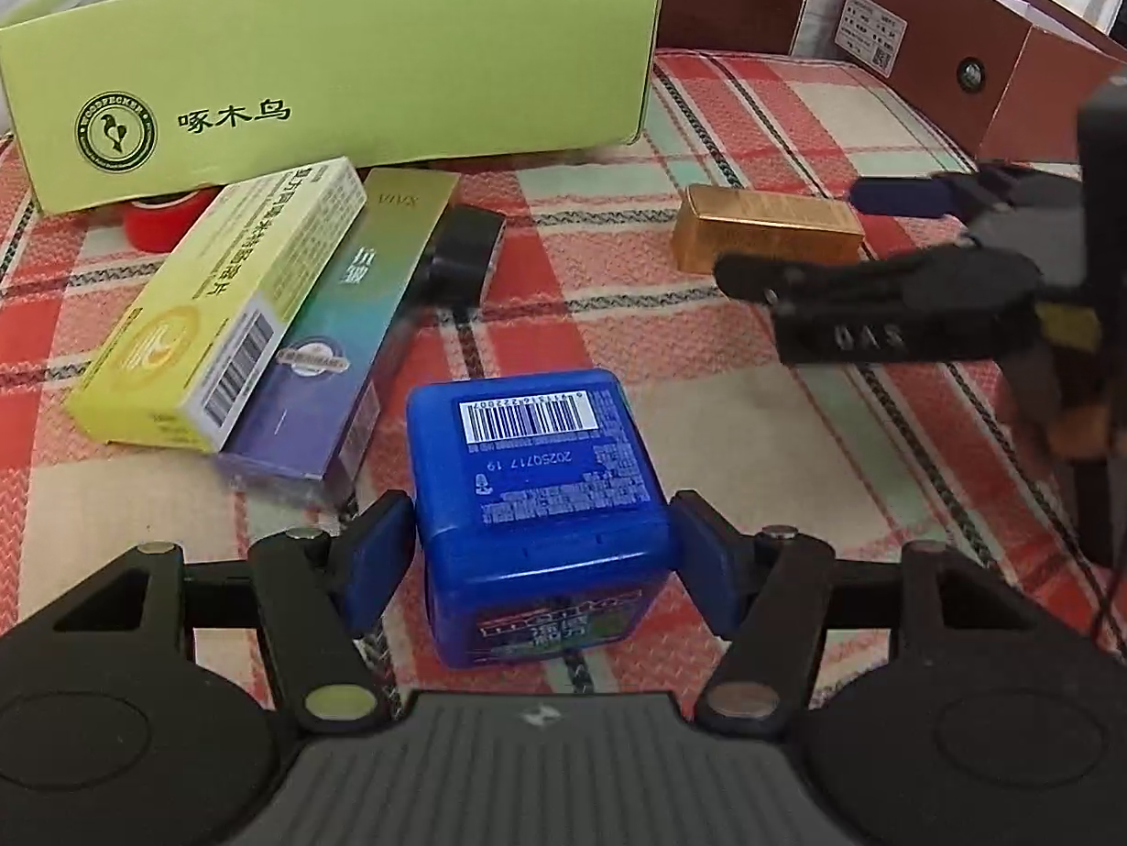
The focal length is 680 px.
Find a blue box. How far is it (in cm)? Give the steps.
Location: (541, 510)
Opposite edges: (419, 529), (665, 500)
Size in the image = √((665 - 419)² + (529 - 500)²) = 248 px
Physical size ≈ 5.0 cm
Distance = focal length · physical size / size in the image = 680 · 5.0 / 248 = 13.7 cm
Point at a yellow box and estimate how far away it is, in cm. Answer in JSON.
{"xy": [170, 377], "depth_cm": 17.0}
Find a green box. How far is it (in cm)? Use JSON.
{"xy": [374, 42], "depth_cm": 23.8}
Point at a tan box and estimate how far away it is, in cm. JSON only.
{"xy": [720, 220], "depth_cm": 26.7}
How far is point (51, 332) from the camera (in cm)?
21.8
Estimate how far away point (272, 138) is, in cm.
25.2
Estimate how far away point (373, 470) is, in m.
0.200
